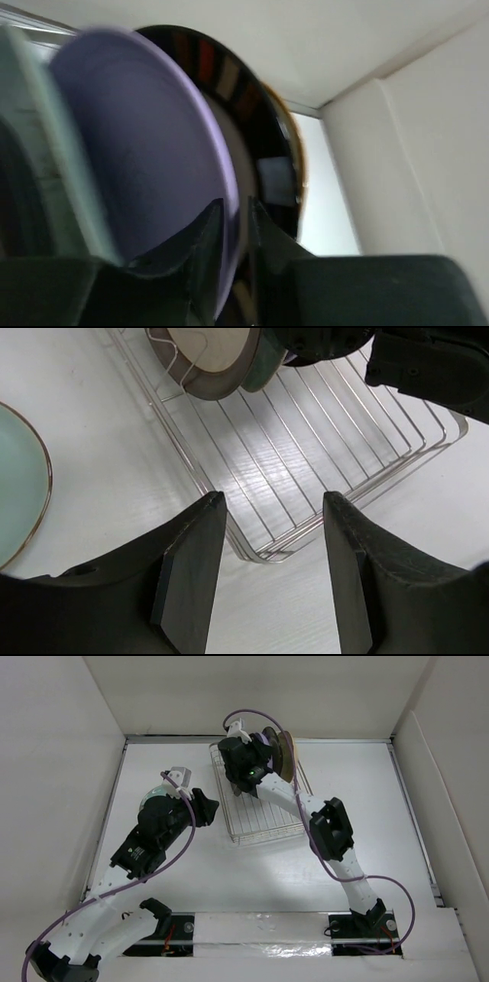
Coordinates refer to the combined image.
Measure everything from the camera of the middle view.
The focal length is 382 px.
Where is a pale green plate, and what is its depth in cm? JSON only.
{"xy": [4, 478], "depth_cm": 34.5}
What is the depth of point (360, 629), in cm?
7.7
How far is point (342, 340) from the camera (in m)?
0.201
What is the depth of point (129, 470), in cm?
39.3
